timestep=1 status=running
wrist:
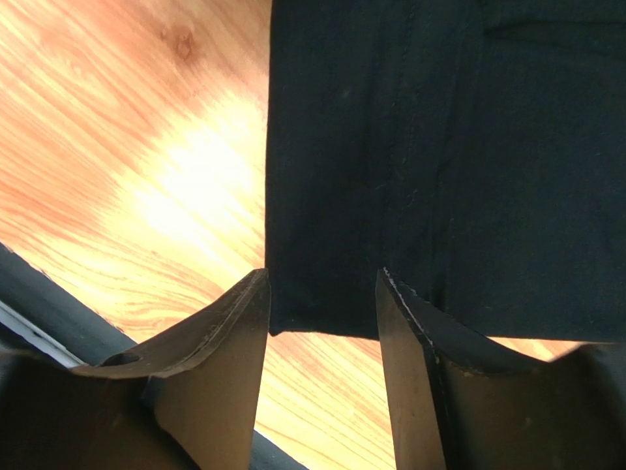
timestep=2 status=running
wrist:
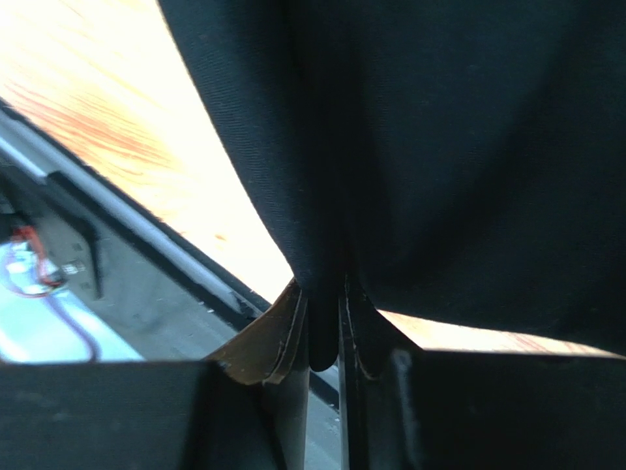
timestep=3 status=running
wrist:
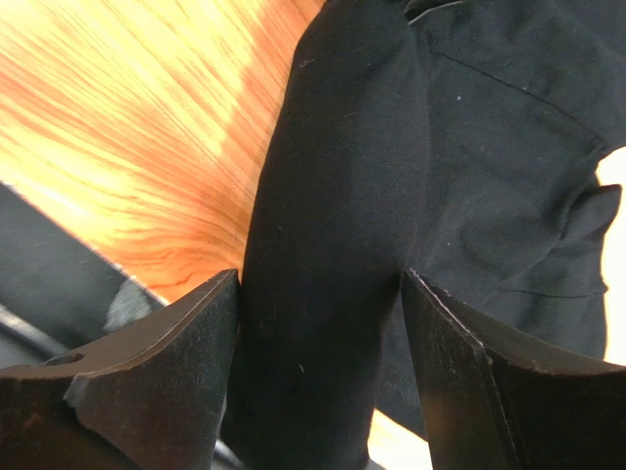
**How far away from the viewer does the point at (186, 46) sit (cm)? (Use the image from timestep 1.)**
16.6

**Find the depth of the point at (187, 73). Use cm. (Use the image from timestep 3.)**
15.3

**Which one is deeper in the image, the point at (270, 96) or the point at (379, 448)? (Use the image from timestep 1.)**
point at (379, 448)

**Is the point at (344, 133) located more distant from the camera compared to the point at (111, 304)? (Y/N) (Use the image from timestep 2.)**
N

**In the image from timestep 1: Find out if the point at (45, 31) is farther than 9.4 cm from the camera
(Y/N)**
Y

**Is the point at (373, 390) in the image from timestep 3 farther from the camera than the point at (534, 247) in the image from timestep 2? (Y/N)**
Y

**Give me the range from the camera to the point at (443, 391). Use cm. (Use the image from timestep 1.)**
6.5

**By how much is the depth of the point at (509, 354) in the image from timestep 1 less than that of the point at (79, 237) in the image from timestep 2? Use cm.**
18.7

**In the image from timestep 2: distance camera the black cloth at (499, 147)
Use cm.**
10.4

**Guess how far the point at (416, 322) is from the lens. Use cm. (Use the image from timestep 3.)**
12.6

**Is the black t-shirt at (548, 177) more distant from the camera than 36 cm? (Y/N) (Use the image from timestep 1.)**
N

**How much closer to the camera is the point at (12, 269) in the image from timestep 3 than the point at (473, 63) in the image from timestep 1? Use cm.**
2.2

